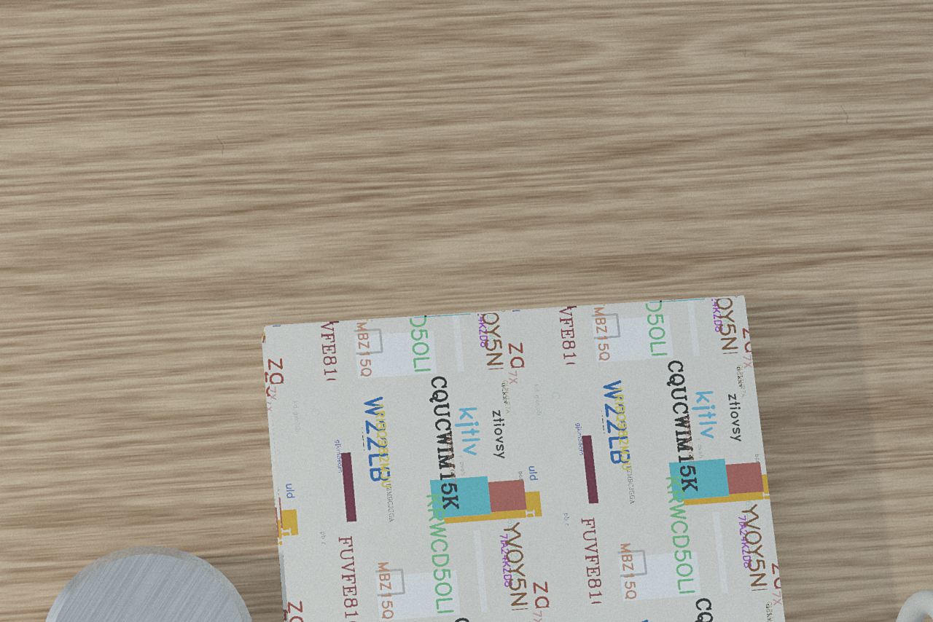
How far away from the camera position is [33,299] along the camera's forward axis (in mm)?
1073

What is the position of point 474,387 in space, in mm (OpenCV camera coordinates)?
(3, 32, 1063)

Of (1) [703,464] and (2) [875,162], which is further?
(2) [875,162]

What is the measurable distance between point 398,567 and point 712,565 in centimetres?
13.0

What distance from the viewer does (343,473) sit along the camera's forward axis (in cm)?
104.7

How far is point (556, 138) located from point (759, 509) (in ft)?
0.611

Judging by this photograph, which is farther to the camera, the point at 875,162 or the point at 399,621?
the point at 875,162

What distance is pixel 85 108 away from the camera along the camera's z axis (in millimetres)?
1096

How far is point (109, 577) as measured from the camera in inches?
39.94

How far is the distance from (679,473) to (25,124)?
0.313 meters

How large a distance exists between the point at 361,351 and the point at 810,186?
22.0 cm

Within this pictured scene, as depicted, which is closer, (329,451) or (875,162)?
(329,451)

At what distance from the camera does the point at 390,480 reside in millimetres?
1049

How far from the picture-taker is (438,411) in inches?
41.66

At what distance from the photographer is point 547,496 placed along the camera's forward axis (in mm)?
1056

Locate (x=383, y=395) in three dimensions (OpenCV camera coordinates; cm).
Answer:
(-3.4, 3.5, 105.7)

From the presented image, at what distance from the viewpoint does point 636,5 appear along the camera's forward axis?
1140 mm

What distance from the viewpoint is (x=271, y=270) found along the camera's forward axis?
3.574 feet

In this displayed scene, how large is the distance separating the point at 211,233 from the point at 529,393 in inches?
6.00

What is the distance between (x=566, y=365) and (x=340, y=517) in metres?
0.115

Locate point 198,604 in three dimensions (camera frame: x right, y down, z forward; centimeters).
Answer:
(-10.6, 11.6, 101.7)
